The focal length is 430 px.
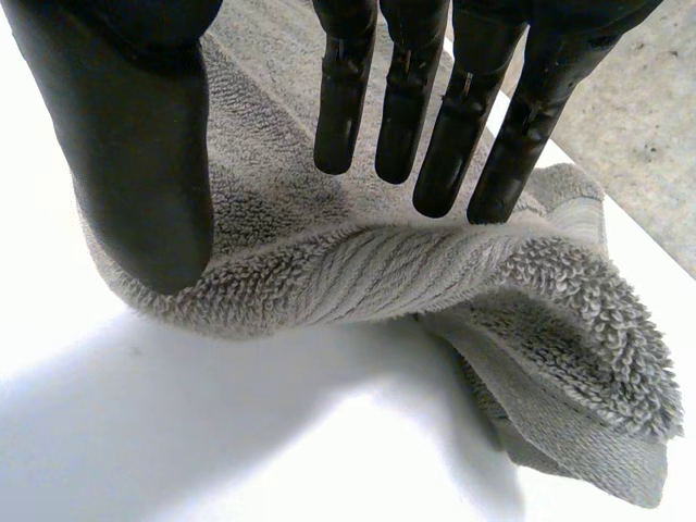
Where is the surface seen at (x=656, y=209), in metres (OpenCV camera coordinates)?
(0.427, -0.066, 0.580)

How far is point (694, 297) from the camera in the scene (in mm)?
540

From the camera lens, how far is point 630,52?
561 millimetres

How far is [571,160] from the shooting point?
62.8 centimetres

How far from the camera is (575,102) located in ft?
2.013

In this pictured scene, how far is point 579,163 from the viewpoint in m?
0.628

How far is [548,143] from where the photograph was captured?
632 millimetres

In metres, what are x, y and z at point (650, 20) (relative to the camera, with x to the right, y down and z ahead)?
(0.391, -0.302, 0.541)

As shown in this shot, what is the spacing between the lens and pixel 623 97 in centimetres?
57.7

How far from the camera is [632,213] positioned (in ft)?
1.963

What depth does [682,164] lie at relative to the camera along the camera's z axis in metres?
0.552

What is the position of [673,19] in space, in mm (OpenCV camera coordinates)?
(409, -296, 528)
